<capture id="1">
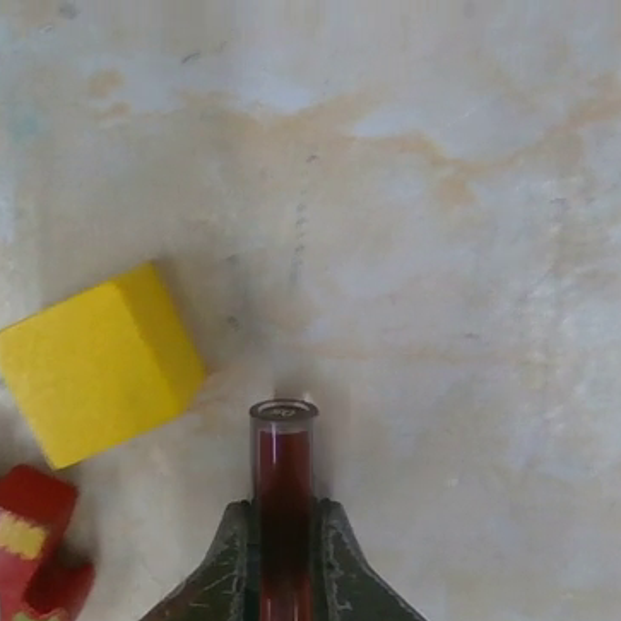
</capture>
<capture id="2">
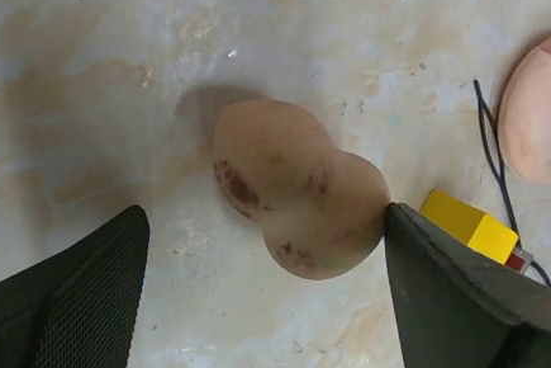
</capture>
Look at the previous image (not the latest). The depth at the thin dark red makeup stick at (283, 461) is 13.6 centimetres.
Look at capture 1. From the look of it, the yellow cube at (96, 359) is 12.0 centimetres from the camera.
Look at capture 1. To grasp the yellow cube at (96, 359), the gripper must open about 3.2 centimetres.
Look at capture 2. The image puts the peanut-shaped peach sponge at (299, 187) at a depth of 13.7 centimetres.
